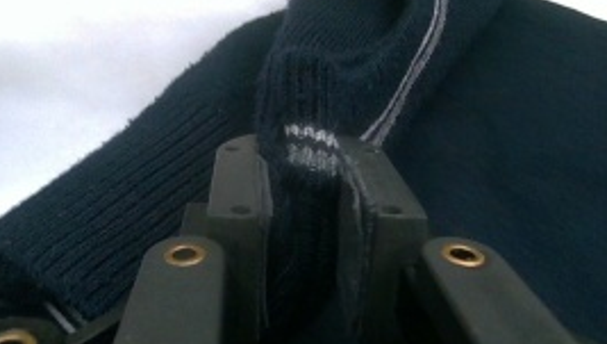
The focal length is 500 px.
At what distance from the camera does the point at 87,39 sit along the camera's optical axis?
0.803ft

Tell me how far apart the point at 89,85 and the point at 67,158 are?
48 millimetres

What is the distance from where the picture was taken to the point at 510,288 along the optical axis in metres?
0.07

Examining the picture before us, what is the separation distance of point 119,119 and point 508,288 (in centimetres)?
18.0

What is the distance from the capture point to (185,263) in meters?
0.07

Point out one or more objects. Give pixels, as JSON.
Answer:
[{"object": "sweater", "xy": [571, 174]}]

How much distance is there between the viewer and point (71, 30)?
9.79 inches

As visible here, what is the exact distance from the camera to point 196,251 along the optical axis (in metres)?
0.07

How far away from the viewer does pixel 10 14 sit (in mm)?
253

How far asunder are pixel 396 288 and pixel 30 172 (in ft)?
0.52

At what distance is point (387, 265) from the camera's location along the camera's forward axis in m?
0.08

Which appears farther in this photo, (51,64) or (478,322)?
(51,64)

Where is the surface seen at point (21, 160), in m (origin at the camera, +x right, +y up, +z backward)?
(-0.110, 0.004, -0.182)

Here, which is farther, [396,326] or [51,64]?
[51,64]

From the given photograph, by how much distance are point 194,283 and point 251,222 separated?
16mm

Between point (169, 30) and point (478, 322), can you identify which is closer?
point (478, 322)

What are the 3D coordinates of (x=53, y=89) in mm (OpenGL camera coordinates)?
(-114, 37, -214)

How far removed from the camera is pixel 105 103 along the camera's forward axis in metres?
0.21
